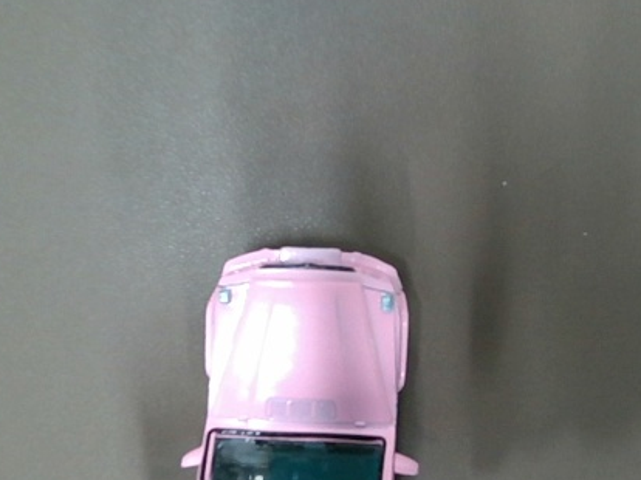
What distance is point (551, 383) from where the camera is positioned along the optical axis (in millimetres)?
154

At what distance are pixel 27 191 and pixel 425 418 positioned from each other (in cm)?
11.9

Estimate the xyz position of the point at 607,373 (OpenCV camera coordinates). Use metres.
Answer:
(0.076, 0.035, 0.152)

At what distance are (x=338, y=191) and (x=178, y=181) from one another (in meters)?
0.040

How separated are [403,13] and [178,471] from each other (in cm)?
13.3

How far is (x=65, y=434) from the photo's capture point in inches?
6.39

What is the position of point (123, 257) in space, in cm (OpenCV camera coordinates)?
(-5.1, 0.5, 15.8)

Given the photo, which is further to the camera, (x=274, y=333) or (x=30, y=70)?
(x=30, y=70)

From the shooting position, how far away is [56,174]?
0.157m

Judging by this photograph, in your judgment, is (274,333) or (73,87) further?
(73,87)

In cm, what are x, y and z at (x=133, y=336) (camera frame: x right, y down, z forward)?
(-4.9, 2.6, 15.9)

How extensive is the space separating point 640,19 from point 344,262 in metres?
0.094

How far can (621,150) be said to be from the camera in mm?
148

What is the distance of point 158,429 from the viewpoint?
16.1 cm

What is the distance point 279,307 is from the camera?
0.134 metres

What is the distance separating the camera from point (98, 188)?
157 millimetres

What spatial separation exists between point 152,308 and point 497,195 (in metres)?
0.094

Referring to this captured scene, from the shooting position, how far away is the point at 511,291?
153 millimetres

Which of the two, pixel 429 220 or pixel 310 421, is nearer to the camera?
pixel 310 421

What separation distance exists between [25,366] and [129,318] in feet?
0.104

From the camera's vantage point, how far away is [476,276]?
0.153 m
